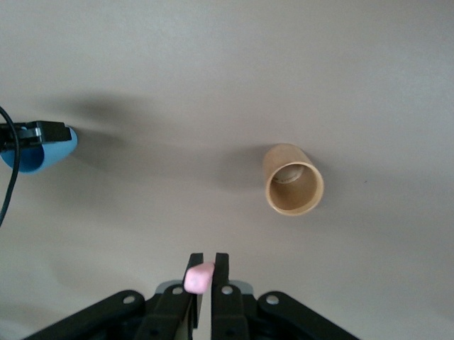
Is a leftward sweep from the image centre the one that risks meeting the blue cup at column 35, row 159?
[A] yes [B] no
A
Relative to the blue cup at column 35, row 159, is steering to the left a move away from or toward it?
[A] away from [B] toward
B
